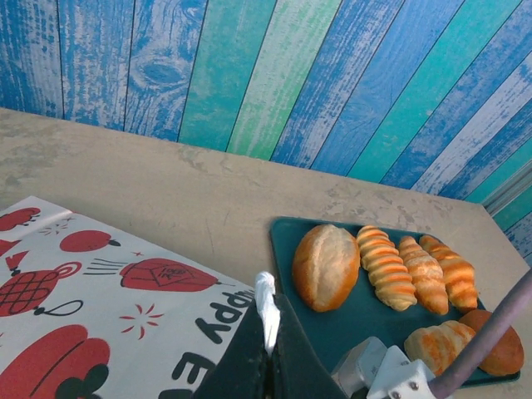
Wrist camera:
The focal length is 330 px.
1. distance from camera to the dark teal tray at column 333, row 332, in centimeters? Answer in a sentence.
The dark teal tray at column 333, row 332 is at a depth of 43 centimeters.
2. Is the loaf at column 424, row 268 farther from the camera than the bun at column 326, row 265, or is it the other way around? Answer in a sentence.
Looking at the loaf at column 424, row 268 and the bun at column 326, row 265, the one further back is the loaf.
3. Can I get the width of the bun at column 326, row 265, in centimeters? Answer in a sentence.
Side to side, the width of the bun at column 326, row 265 is about 9 centimeters.
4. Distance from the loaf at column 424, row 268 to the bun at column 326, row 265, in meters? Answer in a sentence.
A string stretched from the bun at column 326, row 265 to the loaf at column 424, row 268 would measure 0.19 meters.
